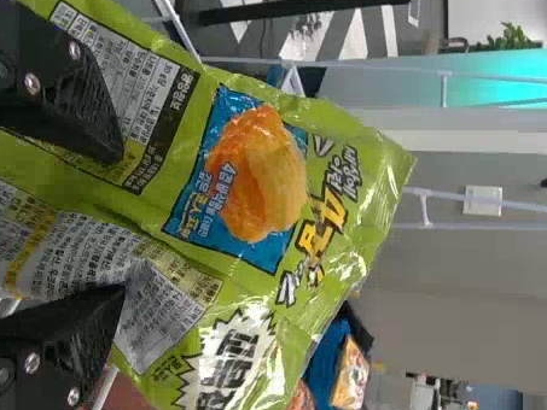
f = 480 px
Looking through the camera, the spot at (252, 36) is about 100.5 inches away.
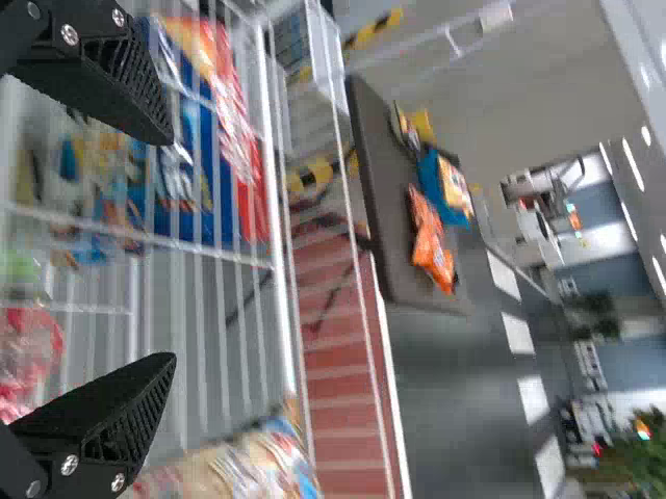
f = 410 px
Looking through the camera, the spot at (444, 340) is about 142.4 inches away.
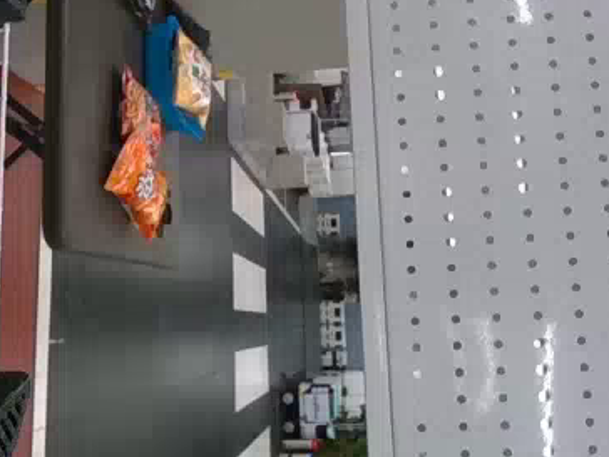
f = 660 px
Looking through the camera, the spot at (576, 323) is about 15.8 inches away.
